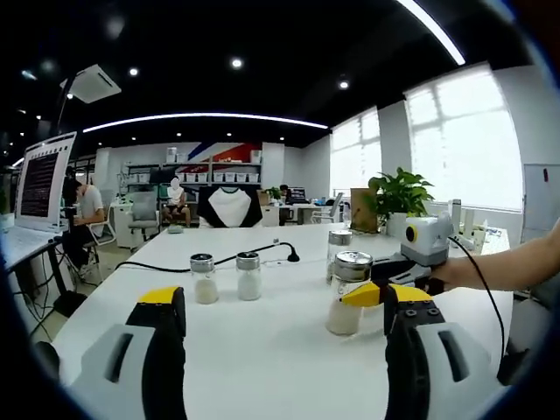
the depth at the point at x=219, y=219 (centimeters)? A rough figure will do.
The point at x=219, y=219 sits about 115 cm away.

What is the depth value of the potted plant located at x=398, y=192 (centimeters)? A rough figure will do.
Approximately 79 cm.

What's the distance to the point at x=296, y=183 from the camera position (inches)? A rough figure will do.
Looks like 215 in.

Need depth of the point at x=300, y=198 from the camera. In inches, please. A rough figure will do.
I'd say 132 in.

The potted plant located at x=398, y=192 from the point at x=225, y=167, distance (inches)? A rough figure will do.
That's roughly 183 in.

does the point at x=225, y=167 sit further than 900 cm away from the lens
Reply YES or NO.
NO

